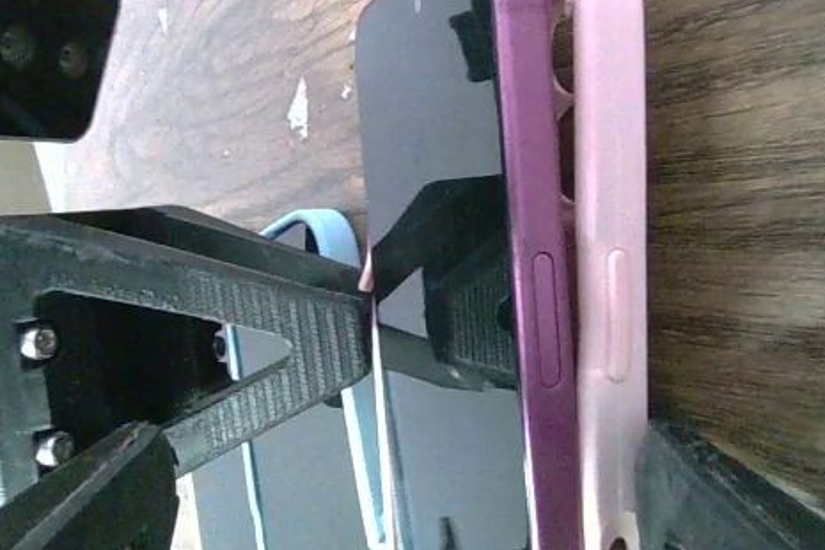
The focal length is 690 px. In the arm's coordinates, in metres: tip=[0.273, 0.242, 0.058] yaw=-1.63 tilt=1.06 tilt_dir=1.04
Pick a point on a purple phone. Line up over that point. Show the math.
Purple phone: pixel (455, 39)
Going straight down, the gripper lands at: (479, 449)
Gap right in the image ≈ -0.003 m
Gap up in the image ≈ 0.060 m
Image right, in the arm's axes = (cos(yaw), sin(yaw)) = (cos(-1.63), sin(-1.63)) = (-0.059, -0.998)
Image up, in the arm's axes = (-sin(yaw), cos(yaw)) = (0.998, -0.059)
Move = gap right × image right + gap up × image up = -0.003 × (-0.059, -0.998) + 0.060 × (0.998, -0.059) = (0.060, -0.001) m
Target = tip + move = (0.273, 0.242) + (0.060, -0.001) = (0.333, 0.241) m
Distance to move = √(0.060² + (-0.001)²) = 0.060 m
Lined up to begin with (within 0.02 m)? 0.060 ≥ 0.02, so no
